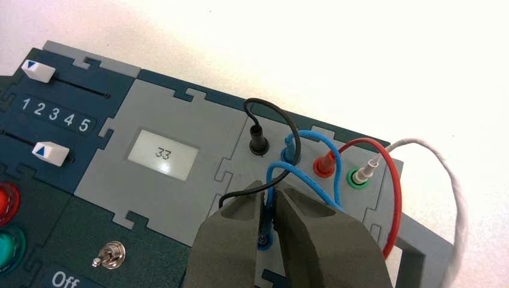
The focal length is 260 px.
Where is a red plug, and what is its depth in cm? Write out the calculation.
Location: (324, 165)
Endpoints: (321, 157), (331, 175)
Apparent size = √((331 − 321)² + (175 − 157)²) = 21 px
Physical size ≈ 1.4 cm
Depth = focal length × physical size / apparent size = 260 × 1.4 / 21 = 17.3 cm
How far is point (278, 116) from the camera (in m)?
0.188
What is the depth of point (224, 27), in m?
0.328
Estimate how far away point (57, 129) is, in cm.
20.2
